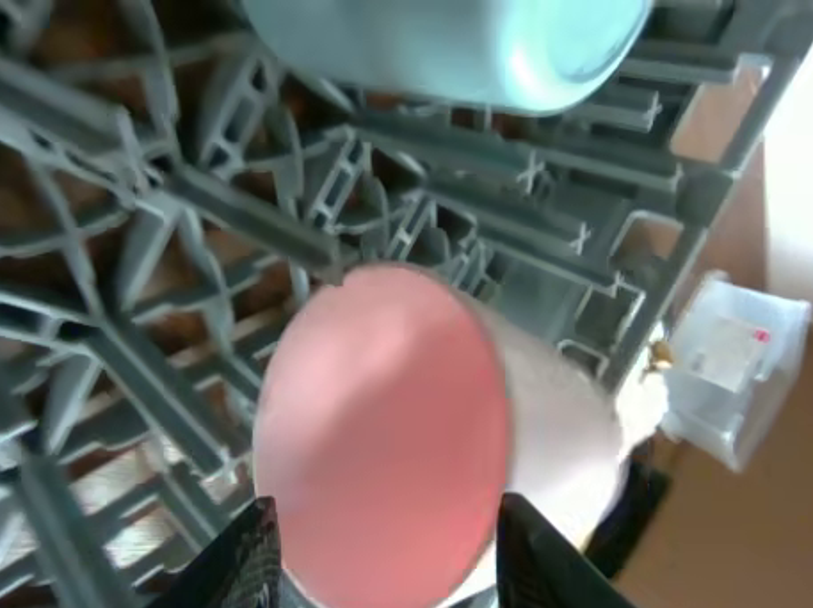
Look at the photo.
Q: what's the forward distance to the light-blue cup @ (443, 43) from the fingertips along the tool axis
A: About 2.4in
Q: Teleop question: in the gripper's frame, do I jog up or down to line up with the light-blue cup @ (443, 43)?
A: Up
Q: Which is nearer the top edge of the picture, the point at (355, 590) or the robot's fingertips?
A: The robot's fingertips
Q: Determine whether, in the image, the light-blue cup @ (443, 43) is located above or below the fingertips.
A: Above
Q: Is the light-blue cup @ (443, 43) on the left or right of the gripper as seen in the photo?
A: Right
